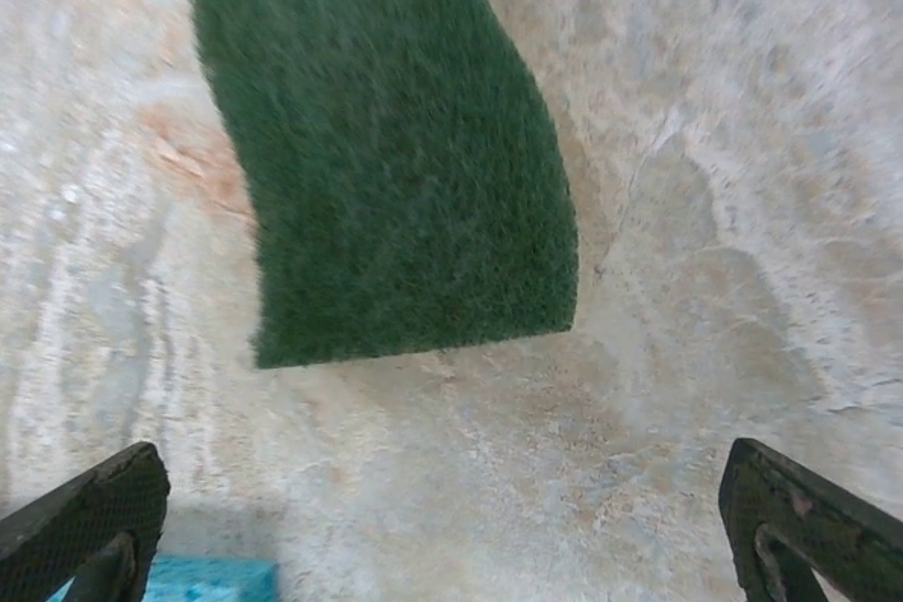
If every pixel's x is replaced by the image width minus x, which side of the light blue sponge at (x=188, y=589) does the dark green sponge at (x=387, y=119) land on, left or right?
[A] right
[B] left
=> [B]
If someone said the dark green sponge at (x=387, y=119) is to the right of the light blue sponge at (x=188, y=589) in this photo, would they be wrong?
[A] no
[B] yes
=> [A]
